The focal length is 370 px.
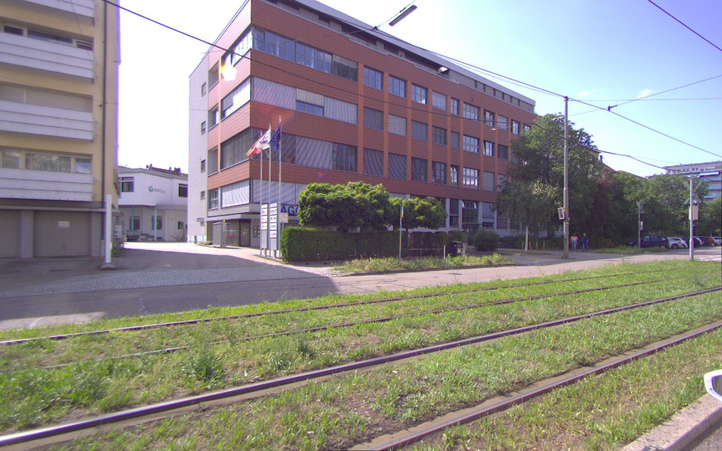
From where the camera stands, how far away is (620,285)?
1005 cm

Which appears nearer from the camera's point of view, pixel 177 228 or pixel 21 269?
pixel 21 269

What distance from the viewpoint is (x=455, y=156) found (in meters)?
48.6

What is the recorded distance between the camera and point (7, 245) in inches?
672

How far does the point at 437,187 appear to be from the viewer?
152 ft

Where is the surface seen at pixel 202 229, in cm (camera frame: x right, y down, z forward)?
(-1815, 18, 4155)

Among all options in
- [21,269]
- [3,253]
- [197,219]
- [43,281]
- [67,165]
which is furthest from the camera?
[197,219]

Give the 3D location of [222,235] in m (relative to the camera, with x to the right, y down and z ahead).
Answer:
(-11.32, 0.58, 29.66)

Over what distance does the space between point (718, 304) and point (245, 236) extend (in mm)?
30738

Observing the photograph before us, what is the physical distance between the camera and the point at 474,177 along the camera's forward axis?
52.3 meters

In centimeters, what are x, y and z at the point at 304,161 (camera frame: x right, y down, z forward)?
(-560, -603, 3475)

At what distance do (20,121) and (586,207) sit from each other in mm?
47924

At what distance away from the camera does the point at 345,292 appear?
8588 mm

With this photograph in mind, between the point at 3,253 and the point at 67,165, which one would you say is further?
the point at 67,165

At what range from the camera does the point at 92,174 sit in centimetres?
1849

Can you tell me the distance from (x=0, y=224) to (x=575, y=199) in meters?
41.5

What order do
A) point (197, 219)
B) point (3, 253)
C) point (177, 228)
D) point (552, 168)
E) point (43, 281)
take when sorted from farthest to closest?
point (177, 228), point (197, 219), point (552, 168), point (3, 253), point (43, 281)

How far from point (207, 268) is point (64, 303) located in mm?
6548

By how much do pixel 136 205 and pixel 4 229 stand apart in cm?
4963

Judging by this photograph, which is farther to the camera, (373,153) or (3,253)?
(373,153)

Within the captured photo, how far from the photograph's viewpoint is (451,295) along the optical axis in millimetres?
8212

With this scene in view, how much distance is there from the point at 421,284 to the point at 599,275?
21.7 ft

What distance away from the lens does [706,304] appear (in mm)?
7327
